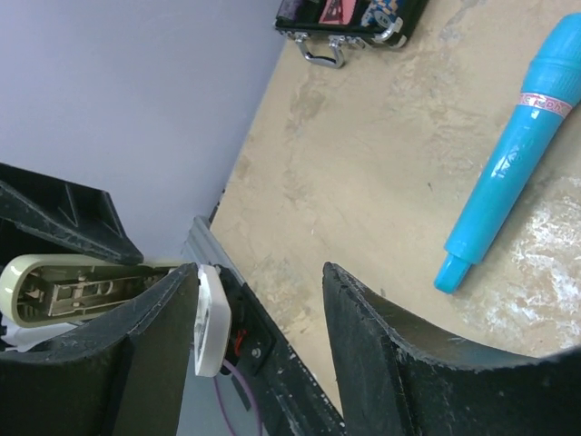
Looking through the camera, pixel x=121, y=74 is about 0.646m away.
The segment joining pixel x=80, y=230 and pixel x=3, y=83 has a length of 0.550m.
As far as I can tell, pixel x=506, y=54 is 0.382m from the camera.
The depth of pixel x=62, y=29 is 0.579m.
From the viewpoint of this photo, pixel x=80, y=230 is 0.187m away.
